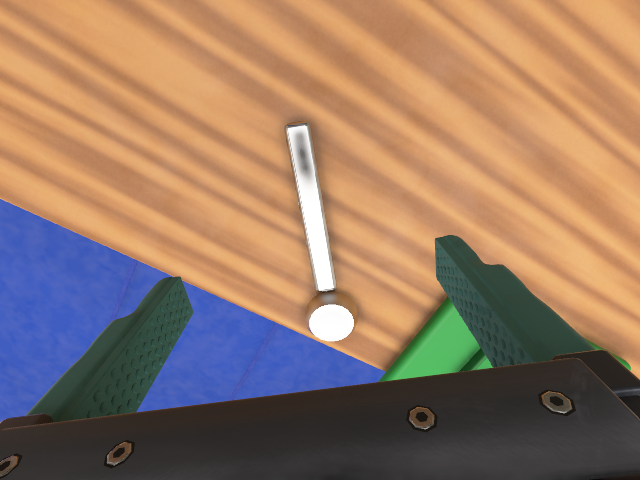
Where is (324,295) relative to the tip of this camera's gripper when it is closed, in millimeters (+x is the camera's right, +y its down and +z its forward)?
(9, 28, 123)

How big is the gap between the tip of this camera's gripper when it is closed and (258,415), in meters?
0.093

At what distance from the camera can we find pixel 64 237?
1.052 meters

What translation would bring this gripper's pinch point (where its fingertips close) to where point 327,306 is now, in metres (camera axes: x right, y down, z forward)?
(0.011, 0.036, 0.117)

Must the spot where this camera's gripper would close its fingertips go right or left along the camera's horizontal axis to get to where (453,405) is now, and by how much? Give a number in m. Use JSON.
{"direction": "right", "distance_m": 0.027}

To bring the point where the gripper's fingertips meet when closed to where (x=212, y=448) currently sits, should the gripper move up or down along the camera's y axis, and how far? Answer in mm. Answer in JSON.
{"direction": "down", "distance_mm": 18}

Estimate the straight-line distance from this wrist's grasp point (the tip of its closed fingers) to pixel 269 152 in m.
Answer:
0.119

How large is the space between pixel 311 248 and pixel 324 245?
10 mm

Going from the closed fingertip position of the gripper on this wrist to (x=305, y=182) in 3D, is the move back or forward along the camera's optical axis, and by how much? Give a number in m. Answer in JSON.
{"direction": "forward", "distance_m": 0.085}

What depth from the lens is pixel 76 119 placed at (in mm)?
229

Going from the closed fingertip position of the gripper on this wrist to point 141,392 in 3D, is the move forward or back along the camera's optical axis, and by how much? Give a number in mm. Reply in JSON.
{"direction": "back", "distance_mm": 39}

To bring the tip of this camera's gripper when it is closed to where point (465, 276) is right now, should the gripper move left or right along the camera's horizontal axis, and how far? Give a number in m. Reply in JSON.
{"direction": "right", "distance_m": 0.053}

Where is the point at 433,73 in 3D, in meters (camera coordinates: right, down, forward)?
(0.072, -0.106, 0.218)

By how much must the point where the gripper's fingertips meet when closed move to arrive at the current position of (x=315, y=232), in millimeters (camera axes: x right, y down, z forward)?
(2, -22, 100)

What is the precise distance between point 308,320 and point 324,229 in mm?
78

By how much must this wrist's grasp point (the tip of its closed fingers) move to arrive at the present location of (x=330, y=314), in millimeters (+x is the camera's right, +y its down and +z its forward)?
(13, 43, 120)

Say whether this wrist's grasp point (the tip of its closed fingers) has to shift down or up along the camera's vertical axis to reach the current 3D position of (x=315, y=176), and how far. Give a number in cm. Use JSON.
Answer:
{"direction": "up", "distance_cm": 6.0}

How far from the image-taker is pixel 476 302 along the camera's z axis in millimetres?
107

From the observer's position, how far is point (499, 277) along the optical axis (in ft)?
0.354

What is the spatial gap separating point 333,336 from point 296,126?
6.52 inches
